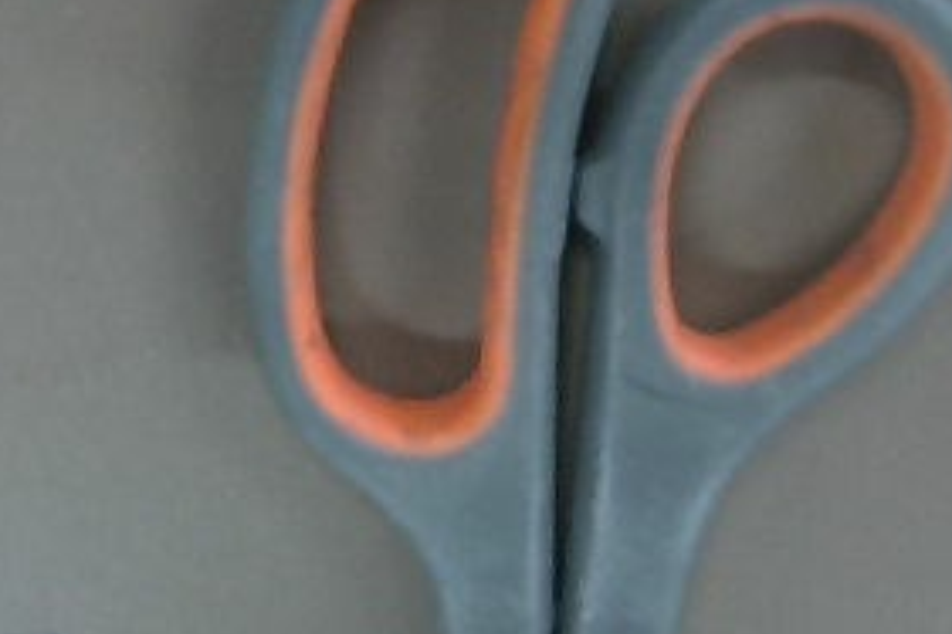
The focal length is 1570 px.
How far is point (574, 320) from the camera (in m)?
0.178
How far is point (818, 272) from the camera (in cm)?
17.8
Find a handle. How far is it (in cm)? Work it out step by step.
Pixel: (459, 466)
Endpoints: (247, 252), (557, 283)
Size in pixels = sqrt((557 - 247)^2 + (283 - 252)^2) = 312 px
Physical size: about 3.4 cm
Depth = focal length * physical size / size in pixels = 1570 * 3.4 / 312 = 17.1 cm
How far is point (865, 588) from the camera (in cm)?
18.6
